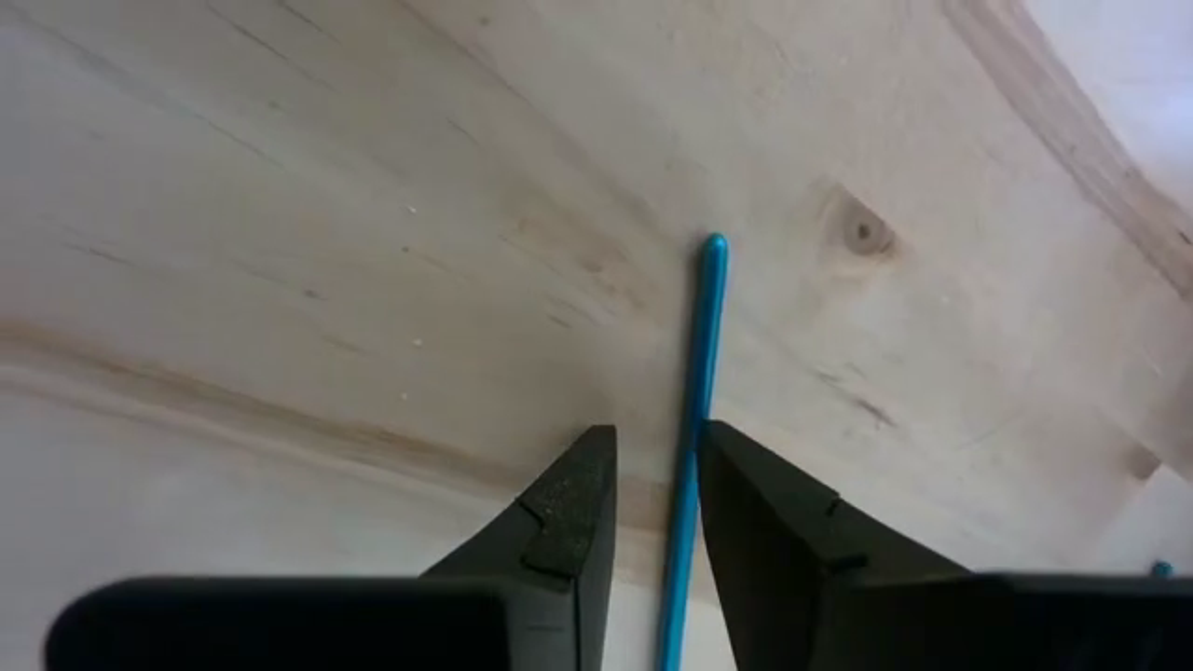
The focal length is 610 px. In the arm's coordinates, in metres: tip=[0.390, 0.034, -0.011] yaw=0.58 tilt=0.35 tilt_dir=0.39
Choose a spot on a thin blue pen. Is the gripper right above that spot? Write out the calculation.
Thin blue pen: at (714, 254)
Going straight down, the gripper lands at: (648, 434)
Error right in the picture: about 0.011 m
Error up in the picture: about 0.033 m
Picture right, in the arm's axes = (cos(yaw), sin(yaw)) = (cos(0.58), sin(0.58)) = (0.836, 0.548)
Picture up, in the arm's axes = (-sin(yaw), cos(yaw)) = (-0.548, 0.836)
Move = error right * picture right + error up * picture up = 0.011 * (0.836, 0.548) + 0.033 * (-0.548, 0.836) = (-0.009, 0.034) m
Target = tip + move = (0.390, 0.034) + (-0.009, 0.034) = (0.381, 0.068) m
Distance to move = sqrt((-0.009)^2 + 0.034^2) = 0.035 m
Lined up (within 0.02 m)? 0.035 >= 0.02, so no
